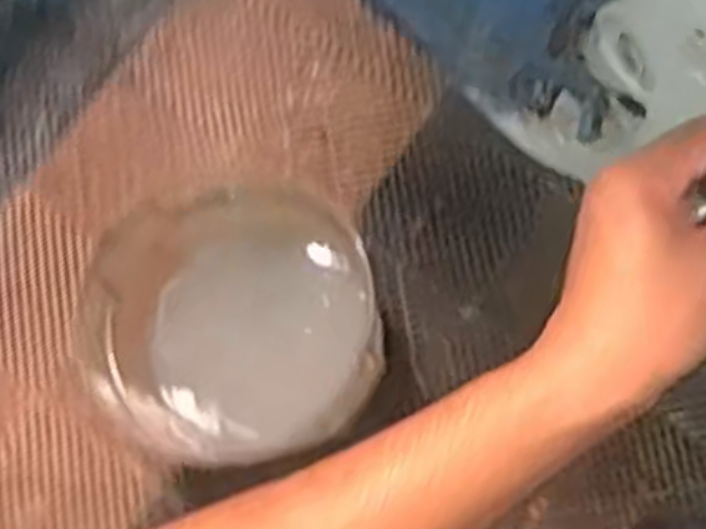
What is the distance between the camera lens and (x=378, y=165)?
1.478 meters

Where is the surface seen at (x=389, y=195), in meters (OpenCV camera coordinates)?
(0.052, -0.093, 1.453)

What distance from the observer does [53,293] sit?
1.467 m

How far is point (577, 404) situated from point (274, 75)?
1.159m

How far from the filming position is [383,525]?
1.288ft

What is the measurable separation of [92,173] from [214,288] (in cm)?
33.9

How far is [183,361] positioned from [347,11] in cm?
52.6

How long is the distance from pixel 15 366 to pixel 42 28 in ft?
1.512

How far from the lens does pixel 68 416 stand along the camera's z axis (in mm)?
1443

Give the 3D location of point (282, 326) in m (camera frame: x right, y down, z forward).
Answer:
(-0.077, 0.069, 1.291)

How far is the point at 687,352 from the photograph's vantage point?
401 mm

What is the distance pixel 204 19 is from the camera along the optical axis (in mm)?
1534

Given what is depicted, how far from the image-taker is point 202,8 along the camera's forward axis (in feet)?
5.048

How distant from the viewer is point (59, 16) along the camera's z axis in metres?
1.546

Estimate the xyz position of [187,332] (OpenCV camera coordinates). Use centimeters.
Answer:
(-18.1, 7.3, 127.8)

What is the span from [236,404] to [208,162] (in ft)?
1.216

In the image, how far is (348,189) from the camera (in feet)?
4.864
